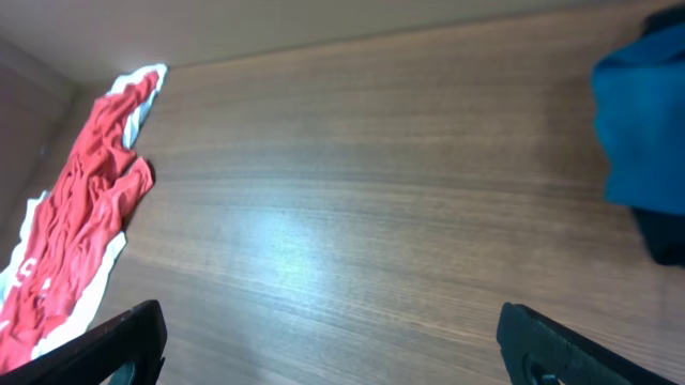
Needed: the hand-frame displacement taking the fingertips to the dark blue garment located at 638,76. -> right by 23.2 centimetres; up by 4.2 centimetres; forward by 21.2 centimetres
